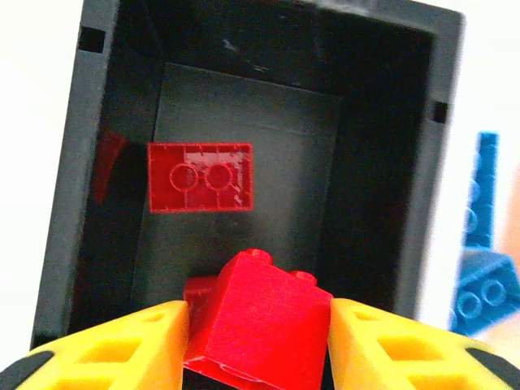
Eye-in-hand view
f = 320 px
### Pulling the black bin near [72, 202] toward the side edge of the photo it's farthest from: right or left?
right

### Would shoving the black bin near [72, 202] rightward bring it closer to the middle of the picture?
yes

